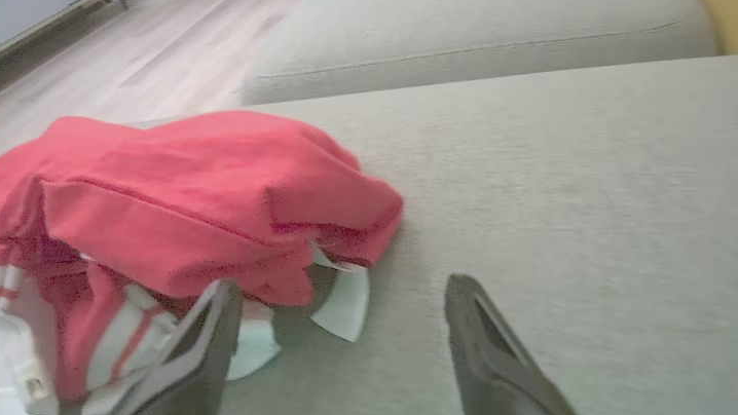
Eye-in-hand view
> Compared with the spot at (x=440, y=63), is the spot at (x=105, y=250) farther from the camera? Yes or no?
no
> Compared with the spot at (x=466, y=357), is the spot at (x=348, y=305) farther from the camera? Yes or no?
yes
> Compared with the spot at (x=726, y=24), is the spot at (x=227, y=225) farther from the camera? Yes or no?
no
> Give me the depth of the spot at (x=27, y=279). Write numbers in words.
eight inches
> The spot at (x=440, y=63) to the spot at (x=466, y=357), how far? Write numbers in words.
twenty-one inches
